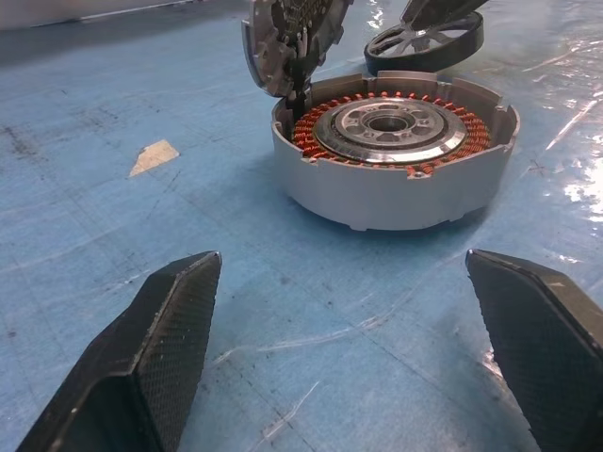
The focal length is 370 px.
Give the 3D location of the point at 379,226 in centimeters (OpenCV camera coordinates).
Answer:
(2.6, -0.1, 12.8)

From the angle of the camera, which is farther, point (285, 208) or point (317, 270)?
point (285, 208)

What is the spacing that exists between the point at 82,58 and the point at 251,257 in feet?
1.168

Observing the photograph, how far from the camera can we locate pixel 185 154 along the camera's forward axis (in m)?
0.198

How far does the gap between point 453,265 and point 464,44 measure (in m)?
0.198

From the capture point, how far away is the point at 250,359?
0.105 meters

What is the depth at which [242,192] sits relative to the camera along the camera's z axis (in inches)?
6.60

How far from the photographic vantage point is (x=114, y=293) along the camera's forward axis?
12.5cm

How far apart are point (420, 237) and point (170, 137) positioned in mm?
154

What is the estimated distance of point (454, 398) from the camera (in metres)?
0.094

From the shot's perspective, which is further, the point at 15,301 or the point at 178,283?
the point at 15,301

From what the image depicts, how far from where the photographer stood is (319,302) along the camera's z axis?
0.119 metres

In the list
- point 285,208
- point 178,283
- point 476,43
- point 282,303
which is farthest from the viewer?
point 476,43

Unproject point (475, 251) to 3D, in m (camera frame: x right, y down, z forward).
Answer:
(0.046, 0.006, 0.098)

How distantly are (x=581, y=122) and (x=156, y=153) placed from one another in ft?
0.777

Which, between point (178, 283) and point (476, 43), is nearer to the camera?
point (178, 283)

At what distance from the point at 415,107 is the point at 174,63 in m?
0.257

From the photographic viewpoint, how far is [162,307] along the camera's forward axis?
0.233 ft

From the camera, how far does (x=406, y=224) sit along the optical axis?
127mm

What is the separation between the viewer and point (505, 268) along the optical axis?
8.5 cm

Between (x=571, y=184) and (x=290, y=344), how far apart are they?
0.144m

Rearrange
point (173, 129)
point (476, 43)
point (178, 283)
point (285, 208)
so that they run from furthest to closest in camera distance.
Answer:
point (476, 43) > point (173, 129) > point (285, 208) > point (178, 283)

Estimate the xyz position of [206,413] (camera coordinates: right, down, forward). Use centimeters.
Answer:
(-2.4, 4.7, 9.3)
